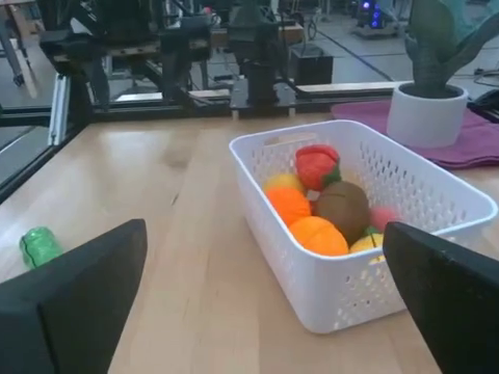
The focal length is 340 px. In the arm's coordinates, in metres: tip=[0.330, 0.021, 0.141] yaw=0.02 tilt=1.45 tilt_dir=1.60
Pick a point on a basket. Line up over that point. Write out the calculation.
Basket: pixel (339, 289)
Where the gripper would land: below the picture
Error right in the picture: about 0.049 m
Error up in the picture: about 0.073 m
Picture right, in the arm's axes = (cos(yaw), sin(yaw)) = (cos(0.02), sin(0.02)) = (1.000, 0.020)
Picture up, in the arm's axes = (-sin(yaw), cos(yaw)) = (-0.020, 1.000)
Move = error right * picture right + error up * picture up = 0.049 * (1.000, 0.020) + 0.073 * (-0.020, 1.000) = (0.048, 0.074) m
Goal = tip + move = (0.330, 0.021) + (0.048, 0.074) = (0.378, 0.095) m
Length of the move = sqrt(0.048^2 + 0.074^2) = 0.088 m
Lined up before the move (within 0.02 m)? 0.088 >= 0.02, so no
